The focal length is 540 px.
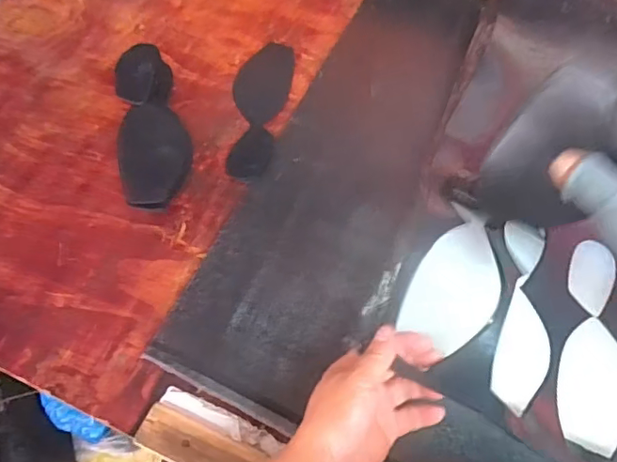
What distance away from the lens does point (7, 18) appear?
628 millimetres

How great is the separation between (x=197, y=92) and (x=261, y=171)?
13.2cm

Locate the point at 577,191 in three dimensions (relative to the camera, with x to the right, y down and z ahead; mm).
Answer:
(171, -25, 345)

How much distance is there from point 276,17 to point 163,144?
0.237 metres

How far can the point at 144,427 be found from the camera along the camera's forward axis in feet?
1.325

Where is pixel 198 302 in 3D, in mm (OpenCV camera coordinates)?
(-96, 63, 472)

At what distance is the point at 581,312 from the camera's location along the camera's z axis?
45.1cm

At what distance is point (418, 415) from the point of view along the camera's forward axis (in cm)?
40.1

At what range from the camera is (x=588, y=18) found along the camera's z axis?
0.626m

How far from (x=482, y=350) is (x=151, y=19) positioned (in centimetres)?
52.9

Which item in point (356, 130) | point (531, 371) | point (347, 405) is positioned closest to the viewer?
point (347, 405)

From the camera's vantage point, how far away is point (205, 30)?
643 mm

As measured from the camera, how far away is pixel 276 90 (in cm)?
60.0

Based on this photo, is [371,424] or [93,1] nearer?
[371,424]

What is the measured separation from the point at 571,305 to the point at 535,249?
0.054 metres

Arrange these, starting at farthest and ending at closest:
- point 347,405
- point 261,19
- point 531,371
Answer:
point 261,19 → point 531,371 → point 347,405

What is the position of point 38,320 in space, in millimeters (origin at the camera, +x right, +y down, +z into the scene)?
(-232, 77, 464)

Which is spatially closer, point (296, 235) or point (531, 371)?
point (531, 371)

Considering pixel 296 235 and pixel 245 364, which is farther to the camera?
pixel 296 235

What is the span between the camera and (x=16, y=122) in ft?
1.838

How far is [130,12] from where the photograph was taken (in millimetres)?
651

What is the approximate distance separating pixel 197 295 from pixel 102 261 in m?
0.096

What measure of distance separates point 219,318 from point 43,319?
15.1cm
